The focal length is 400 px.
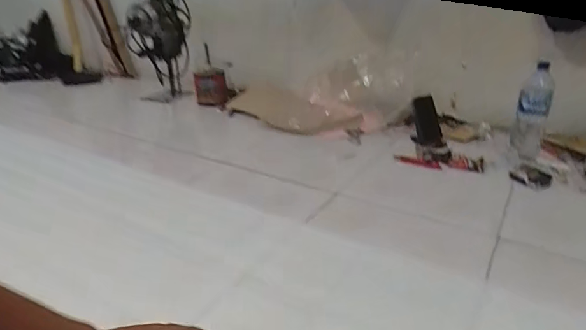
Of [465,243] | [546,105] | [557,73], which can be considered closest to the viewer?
[465,243]

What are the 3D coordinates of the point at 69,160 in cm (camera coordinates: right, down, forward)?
(-77.5, -1.7, 138.9)

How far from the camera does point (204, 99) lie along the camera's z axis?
1.982m

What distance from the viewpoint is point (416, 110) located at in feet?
4.875

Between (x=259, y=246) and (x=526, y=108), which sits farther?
(x=526, y=108)

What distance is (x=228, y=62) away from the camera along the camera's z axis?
1.942 m

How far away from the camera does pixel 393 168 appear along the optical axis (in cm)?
120.2

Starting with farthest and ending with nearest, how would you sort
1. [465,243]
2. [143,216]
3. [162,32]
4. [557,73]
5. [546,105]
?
[162,32]
[557,73]
[546,105]
[143,216]
[465,243]

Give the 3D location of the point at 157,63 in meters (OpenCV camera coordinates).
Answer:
(-0.698, -0.522, 2.061)

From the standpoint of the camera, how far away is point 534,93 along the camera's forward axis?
1.118m

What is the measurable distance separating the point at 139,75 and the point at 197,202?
1543 mm

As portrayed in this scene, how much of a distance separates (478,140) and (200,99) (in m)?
1.293

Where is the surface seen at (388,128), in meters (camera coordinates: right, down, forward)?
(0.371, -0.143, 1.563)

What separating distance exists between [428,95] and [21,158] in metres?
1.382

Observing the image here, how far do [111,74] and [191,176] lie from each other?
5.668 feet

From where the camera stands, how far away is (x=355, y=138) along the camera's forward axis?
1.447m

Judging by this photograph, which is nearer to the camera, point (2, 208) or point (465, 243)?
point (465, 243)

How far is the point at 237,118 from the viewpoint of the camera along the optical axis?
1.905 meters

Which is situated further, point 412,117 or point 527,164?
point 412,117

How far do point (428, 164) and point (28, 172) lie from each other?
1207 millimetres

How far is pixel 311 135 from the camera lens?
160.4 cm

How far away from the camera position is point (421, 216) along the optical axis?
3.142ft

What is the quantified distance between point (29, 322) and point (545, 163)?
1.354m
